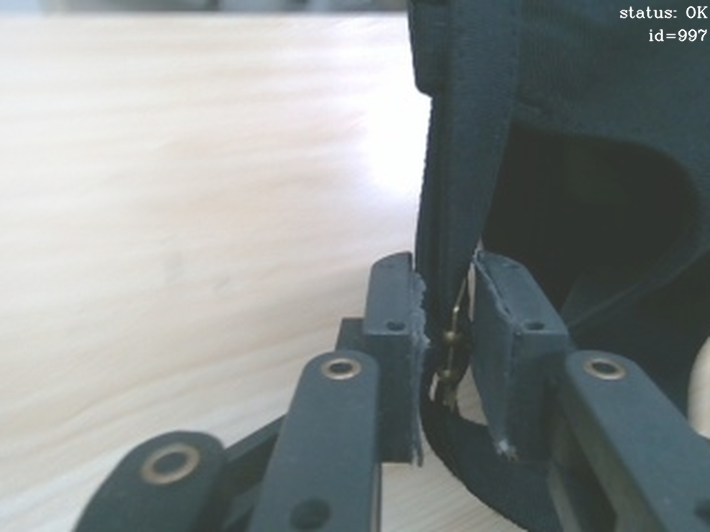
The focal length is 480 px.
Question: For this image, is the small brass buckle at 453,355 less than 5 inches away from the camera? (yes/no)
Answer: yes

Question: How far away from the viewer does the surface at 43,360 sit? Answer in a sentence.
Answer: I'd estimate 8.2 inches.

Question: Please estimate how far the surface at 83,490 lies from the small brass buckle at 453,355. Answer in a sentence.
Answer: That's roughly 6.1 inches.

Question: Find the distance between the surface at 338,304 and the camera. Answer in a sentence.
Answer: The surface at 338,304 sits about 9.7 inches away.

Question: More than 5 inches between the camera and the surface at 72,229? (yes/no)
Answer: yes

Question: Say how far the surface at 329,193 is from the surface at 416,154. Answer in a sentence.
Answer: My estimate is 3.1 inches.

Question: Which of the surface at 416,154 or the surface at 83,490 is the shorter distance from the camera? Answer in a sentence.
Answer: The surface at 83,490 is closest.

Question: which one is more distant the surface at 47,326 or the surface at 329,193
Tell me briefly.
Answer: The surface at 329,193, by depth.

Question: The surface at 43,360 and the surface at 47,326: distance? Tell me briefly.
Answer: 0.7 inches or so.

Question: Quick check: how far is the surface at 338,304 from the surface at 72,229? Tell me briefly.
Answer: 5.6 inches

